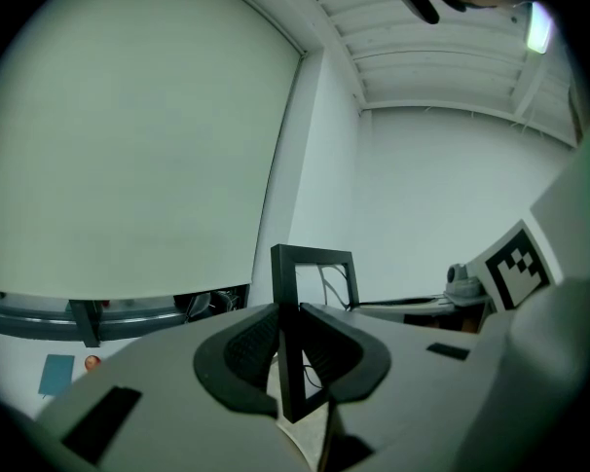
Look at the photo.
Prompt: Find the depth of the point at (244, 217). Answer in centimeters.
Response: 74.8 cm

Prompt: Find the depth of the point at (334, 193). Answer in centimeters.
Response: 109.4 cm

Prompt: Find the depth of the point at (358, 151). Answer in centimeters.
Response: 149.4 cm

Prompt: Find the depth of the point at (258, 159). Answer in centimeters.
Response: 73.8 cm

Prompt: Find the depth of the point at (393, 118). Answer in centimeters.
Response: 126.6 cm

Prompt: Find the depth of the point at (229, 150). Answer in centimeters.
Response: 59.3 cm

